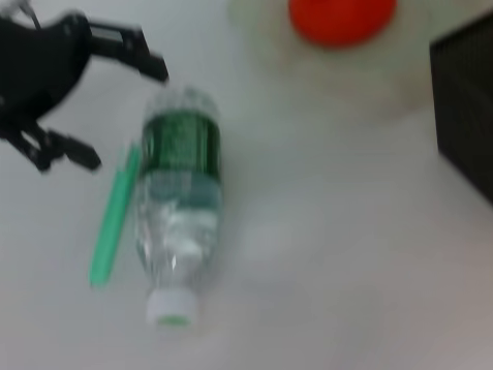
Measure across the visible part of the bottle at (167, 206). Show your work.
True span ~ 5.8 cm
Edges: (135, 206), (221, 206)
Span in pixels = 221 - 135 = 86 px
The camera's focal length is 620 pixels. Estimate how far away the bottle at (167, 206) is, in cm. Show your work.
Distance = focal length * true span / span in pixels = 620 * 5.8 / 86 = 41.8 cm
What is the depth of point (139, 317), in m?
0.425
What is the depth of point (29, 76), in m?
0.374
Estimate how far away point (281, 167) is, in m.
0.461
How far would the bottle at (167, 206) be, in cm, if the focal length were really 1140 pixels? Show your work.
Distance = focal length * true span / span in pixels = 1140 * 5.8 / 86 = 76.9 cm
